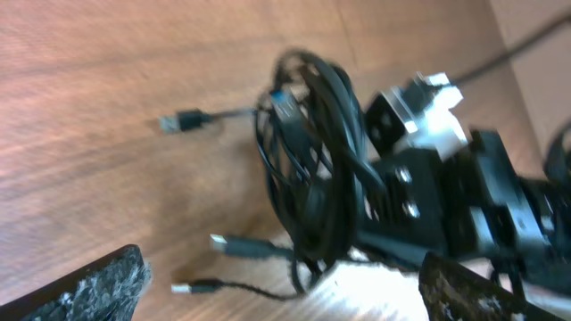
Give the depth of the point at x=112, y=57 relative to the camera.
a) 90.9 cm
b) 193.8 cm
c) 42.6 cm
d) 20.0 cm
d
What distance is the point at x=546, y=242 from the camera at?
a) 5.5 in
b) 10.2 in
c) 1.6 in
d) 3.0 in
a
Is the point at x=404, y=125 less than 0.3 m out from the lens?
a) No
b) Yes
b
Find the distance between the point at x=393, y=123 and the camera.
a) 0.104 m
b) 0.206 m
b
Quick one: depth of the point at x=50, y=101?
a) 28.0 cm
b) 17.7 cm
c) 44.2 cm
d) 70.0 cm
b
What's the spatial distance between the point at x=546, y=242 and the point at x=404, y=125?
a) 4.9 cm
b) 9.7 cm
b
